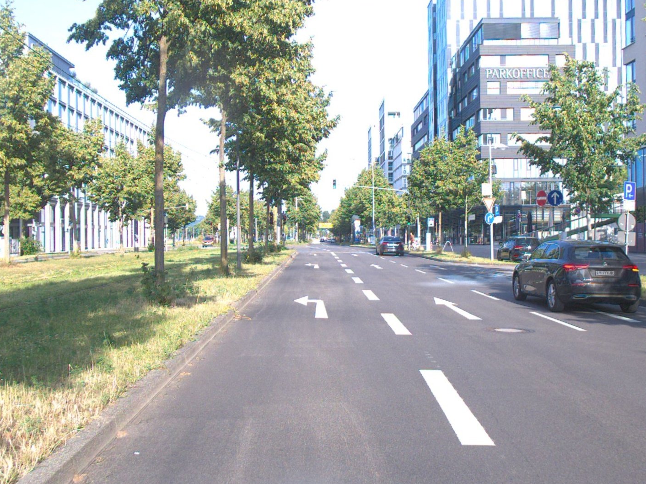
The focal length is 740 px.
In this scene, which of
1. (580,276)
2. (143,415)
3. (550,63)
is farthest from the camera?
(550,63)

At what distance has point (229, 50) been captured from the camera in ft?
42.9

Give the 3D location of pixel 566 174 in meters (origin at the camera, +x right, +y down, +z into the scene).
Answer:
(7.86, -2.08, 23.76)

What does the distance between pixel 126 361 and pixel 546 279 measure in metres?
10.5

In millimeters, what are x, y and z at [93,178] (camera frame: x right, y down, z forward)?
(-13334, -3511, 42989)

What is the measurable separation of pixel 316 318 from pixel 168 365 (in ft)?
19.4

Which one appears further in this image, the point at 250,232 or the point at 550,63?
the point at 250,232

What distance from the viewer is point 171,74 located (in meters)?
13.8

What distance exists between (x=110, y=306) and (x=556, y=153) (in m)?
15.3

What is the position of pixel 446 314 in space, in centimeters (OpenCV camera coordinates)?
(243, 136, 1447)

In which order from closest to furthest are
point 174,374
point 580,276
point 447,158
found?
point 174,374 → point 580,276 → point 447,158

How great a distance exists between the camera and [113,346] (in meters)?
8.63

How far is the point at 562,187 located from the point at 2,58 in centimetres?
2477

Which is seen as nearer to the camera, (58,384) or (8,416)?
(8,416)

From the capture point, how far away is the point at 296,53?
13562mm

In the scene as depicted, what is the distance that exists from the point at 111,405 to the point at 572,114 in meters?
20.3

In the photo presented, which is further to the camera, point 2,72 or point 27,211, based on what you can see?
point 27,211

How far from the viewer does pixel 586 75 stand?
24.3 meters

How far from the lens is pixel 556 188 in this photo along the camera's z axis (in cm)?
2750

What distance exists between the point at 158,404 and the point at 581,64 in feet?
70.2

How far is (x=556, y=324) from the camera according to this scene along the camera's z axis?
12975 millimetres

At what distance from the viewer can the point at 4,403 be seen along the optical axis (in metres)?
5.68

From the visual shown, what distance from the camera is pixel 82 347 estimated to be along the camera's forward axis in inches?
344
